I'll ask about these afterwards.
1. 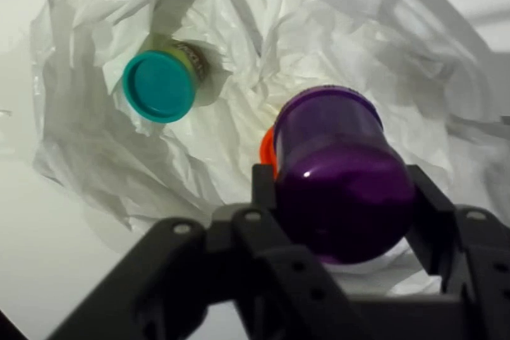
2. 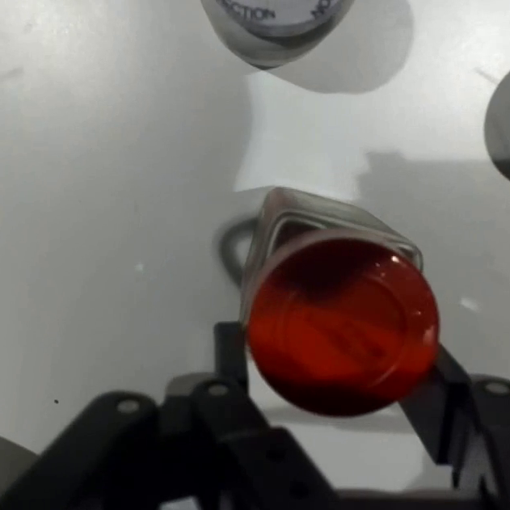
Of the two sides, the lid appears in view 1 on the left.
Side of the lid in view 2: right.
